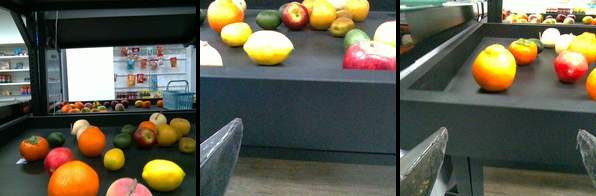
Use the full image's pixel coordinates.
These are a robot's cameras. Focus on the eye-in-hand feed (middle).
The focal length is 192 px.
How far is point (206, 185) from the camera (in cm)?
7.1
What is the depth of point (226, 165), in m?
0.084
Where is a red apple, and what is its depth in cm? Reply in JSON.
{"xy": [371, 56], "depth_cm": 25.8}
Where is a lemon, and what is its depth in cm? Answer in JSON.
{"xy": [268, 47], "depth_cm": 34.2}
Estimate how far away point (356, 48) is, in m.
0.280
